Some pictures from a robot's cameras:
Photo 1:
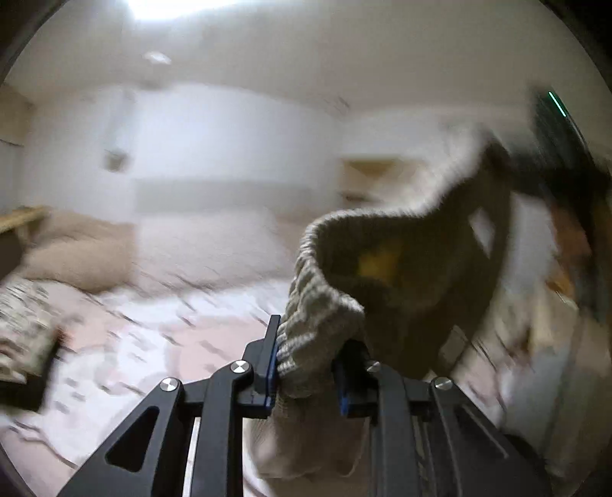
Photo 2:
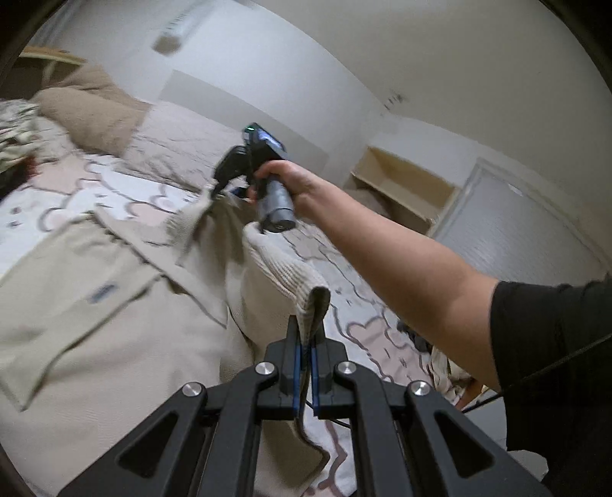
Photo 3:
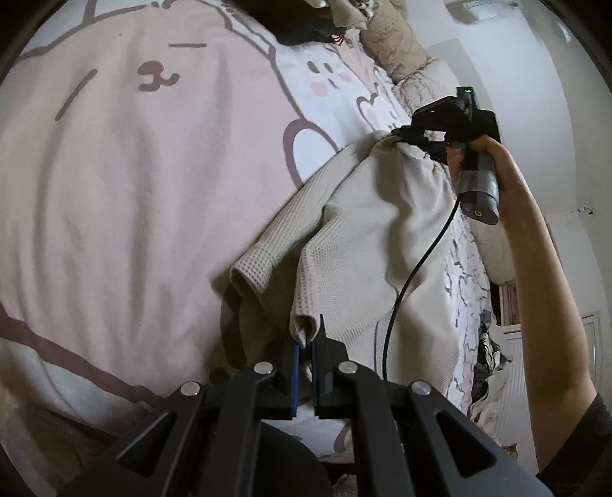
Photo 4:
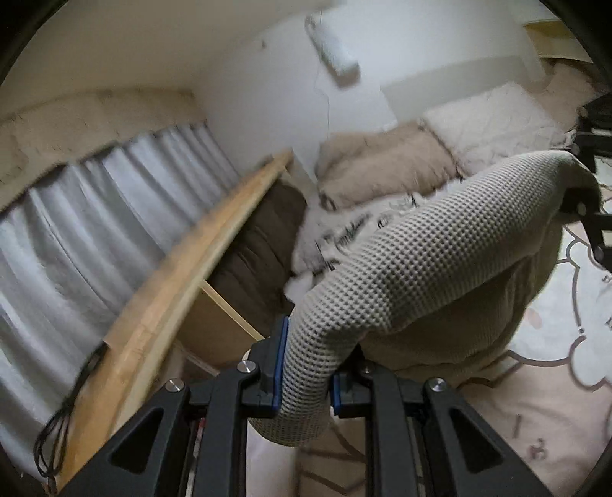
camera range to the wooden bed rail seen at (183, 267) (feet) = 1.0
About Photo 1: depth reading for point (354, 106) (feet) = 4.5
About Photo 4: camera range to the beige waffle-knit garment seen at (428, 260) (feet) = 0.2
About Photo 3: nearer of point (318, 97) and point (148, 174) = point (148, 174)
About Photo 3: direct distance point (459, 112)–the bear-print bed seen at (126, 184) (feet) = 1.0
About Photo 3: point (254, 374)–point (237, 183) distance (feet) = 0.4
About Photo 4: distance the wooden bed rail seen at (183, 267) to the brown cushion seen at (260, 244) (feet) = 0.8
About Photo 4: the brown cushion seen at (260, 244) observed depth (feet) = 1.8
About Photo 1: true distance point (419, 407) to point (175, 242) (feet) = 3.1
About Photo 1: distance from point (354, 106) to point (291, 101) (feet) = 1.5
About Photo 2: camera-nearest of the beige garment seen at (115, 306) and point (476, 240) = beige garment seen at (115, 306)
